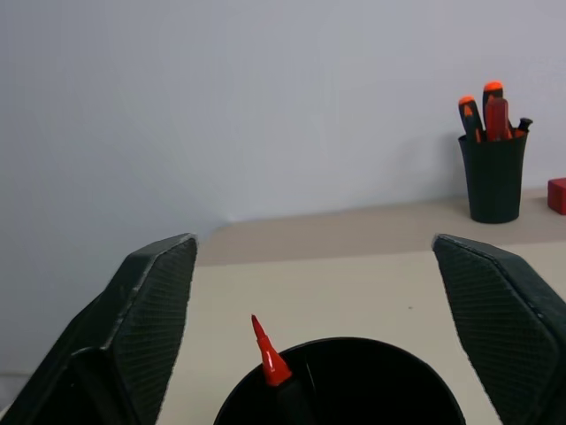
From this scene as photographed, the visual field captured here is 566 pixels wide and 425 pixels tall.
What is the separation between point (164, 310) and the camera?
0.252 feet

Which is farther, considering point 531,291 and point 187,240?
point 187,240

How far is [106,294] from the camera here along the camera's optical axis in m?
0.065

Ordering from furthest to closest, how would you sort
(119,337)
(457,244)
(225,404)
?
1. (225,404)
2. (457,244)
3. (119,337)

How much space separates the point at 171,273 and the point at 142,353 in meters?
0.021

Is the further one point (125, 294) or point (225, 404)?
point (225, 404)

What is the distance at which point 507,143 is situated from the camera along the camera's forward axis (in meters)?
0.465

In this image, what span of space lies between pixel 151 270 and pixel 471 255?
0.071 m

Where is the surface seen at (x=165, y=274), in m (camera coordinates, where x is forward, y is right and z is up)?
(0.079, -0.026, -0.013)

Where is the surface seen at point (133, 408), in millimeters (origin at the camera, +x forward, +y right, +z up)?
(62, -27, -35)

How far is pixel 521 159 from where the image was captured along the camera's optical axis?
0.478 m

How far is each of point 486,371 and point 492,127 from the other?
471 mm

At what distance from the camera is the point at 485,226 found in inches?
19.60

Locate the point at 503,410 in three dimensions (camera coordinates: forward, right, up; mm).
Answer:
(71, 45, -40)

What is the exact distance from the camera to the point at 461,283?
87 mm

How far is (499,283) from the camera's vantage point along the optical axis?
70mm

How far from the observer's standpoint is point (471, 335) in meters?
0.084

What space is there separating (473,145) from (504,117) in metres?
0.050

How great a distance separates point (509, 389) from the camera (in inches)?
2.71

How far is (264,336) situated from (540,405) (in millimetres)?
129

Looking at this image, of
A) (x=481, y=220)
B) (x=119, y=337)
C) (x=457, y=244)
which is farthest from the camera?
(x=481, y=220)

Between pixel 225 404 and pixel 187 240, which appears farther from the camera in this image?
pixel 225 404
